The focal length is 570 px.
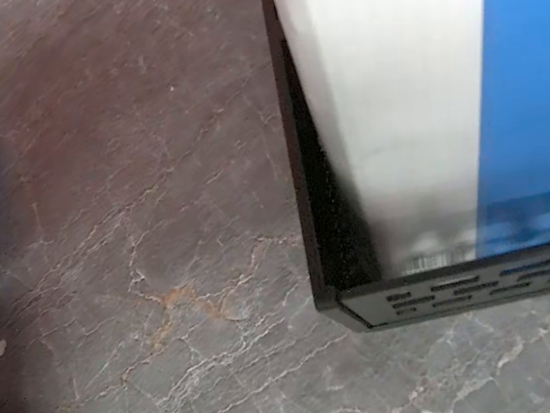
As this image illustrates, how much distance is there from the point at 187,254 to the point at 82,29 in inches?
5.85

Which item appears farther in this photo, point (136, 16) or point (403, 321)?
point (136, 16)

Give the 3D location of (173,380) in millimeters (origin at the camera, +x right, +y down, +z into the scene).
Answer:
(-47, 76, 263)

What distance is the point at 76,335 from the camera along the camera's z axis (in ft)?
0.932

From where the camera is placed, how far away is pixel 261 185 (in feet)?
0.909

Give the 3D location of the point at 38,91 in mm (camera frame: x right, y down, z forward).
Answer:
(-138, -62, 332)

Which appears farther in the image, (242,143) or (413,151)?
(242,143)

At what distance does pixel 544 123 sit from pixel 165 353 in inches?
7.51

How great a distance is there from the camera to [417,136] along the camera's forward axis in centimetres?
15.4

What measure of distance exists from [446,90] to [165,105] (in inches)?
7.66

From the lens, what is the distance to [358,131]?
0.153m

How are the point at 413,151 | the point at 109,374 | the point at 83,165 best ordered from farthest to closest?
the point at 83,165 → the point at 109,374 → the point at 413,151

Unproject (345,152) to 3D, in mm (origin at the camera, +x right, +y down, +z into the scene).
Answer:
(20, -14, 162)

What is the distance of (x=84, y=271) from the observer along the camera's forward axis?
11.51 inches

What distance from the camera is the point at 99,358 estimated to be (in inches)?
10.92

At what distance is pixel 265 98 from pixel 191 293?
9.8cm

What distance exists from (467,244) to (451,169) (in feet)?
0.146

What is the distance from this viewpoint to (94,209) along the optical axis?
30.1cm

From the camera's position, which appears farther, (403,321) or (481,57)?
(403,321)

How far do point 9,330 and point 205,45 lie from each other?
175 millimetres

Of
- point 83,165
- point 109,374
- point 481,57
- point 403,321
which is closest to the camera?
point 481,57

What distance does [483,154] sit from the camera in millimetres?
160

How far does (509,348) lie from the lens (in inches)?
8.92
